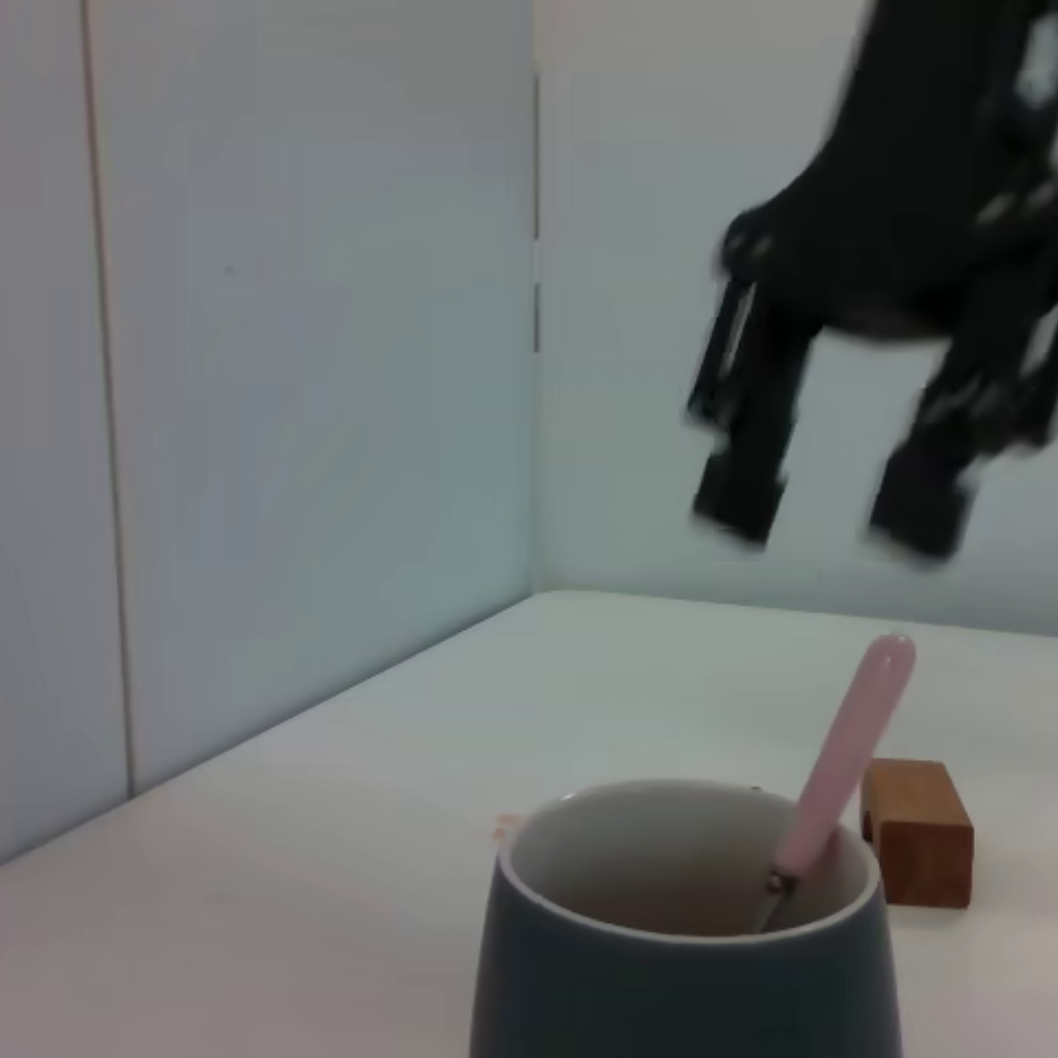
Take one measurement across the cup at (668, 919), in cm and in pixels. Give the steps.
True size ≈ 7.6 cm
Edges: (486, 919), (884, 919)
Size in the image = 884 - 486 = 398 px
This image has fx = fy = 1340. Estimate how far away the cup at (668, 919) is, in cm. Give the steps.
Depth = focal length * true size / size in the image = 1340 * 7.6 / 398 = 25.6 cm
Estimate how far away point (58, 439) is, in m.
0.483
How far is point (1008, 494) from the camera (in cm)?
77.8
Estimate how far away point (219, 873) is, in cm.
46.8
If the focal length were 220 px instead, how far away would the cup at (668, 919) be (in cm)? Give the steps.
Depth = focal length * true size / size in the image = 220 * 7.6 / 398 = 4.2 cm
